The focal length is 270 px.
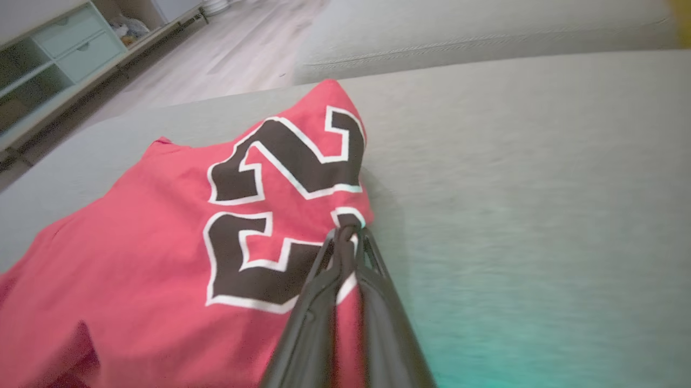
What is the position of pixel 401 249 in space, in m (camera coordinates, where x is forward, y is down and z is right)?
(0.127, 0.016, 0.026)

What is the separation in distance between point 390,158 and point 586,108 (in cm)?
12.4

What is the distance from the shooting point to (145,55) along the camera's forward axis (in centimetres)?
218.4

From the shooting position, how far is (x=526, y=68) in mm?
207

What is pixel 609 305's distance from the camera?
0.308ft

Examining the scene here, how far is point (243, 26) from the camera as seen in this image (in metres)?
1.999

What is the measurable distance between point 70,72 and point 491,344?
231.1 cm

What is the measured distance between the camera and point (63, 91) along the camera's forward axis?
1.468 metres

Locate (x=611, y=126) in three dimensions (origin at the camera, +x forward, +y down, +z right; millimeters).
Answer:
(143, -50, 148)

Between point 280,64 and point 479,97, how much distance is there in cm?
140.0

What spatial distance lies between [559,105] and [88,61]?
235.0 centimetres

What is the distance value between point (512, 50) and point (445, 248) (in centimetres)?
35.1

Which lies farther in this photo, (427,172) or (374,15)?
(374,15)

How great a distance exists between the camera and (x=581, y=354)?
0.288ft

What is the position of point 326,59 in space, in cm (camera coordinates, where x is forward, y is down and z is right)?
(40.9, -24.2, -3.1)

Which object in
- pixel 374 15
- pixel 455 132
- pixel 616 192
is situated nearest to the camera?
pixel 616 192

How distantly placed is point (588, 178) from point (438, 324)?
10.4cm

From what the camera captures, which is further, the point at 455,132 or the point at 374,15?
the point at 374,15

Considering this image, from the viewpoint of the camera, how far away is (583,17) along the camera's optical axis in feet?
1.010

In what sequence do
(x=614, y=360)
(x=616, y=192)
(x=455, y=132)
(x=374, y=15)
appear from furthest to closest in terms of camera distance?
(x=374, y=15) → (x=455, y=132) → (x=616, y=192) → (x=614, y=360)

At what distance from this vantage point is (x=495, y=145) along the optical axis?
153mm

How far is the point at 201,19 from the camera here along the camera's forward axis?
8.254 feet

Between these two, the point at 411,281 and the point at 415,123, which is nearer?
the point at 411,281
